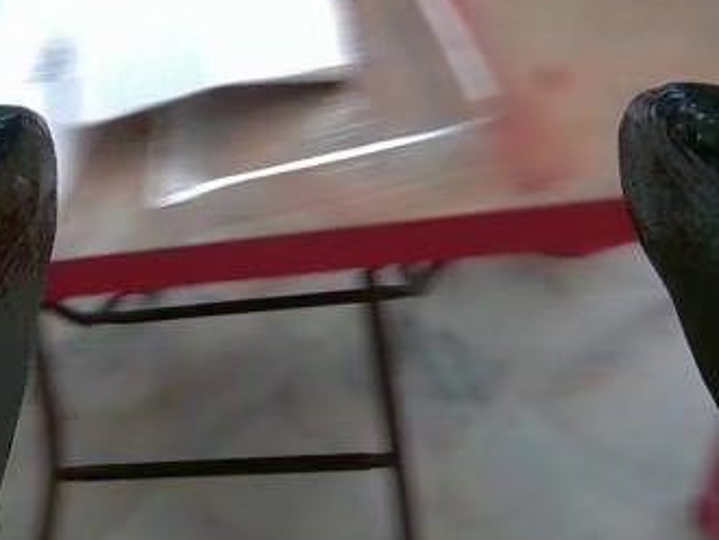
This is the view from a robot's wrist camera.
Q1. camera to the point at 469,38 distance pls
A1. 12.7 inches

Q2. Distance between the point at 700,364 and the point at 373,157 please
A2. 7.6 inches

Q3. Under 20 inches from the camera, the point at 373,157? (Y/N)
A3. Y

Q4. In this picture, how far from the camera is the point at 140,127?
A4. 12.6 inches

